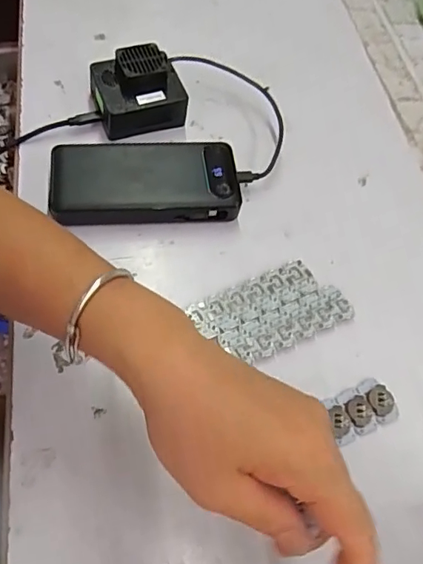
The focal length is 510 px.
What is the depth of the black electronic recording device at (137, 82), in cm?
47.7
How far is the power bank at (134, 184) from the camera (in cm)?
43.3
